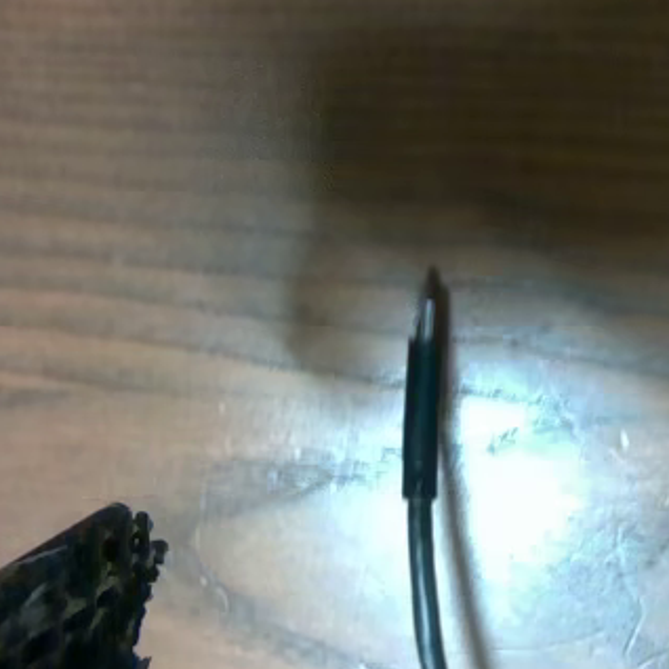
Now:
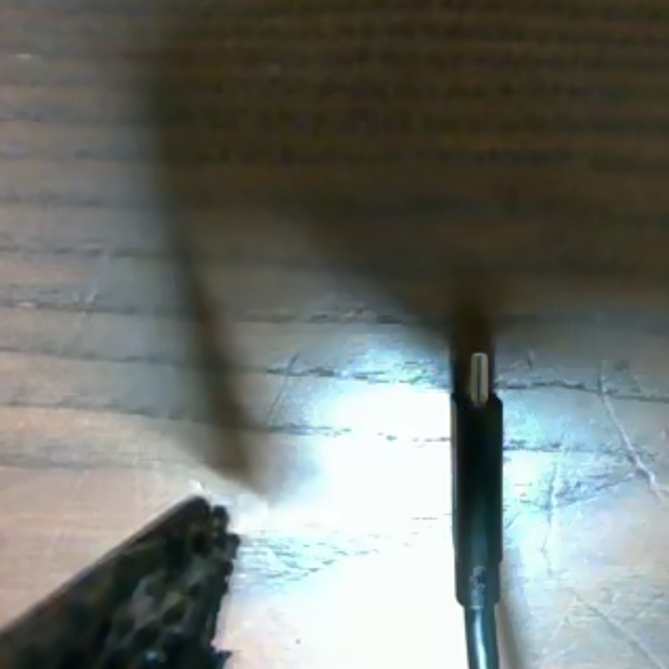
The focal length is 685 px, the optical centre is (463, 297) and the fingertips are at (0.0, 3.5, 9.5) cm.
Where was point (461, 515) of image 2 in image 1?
[407, 419]
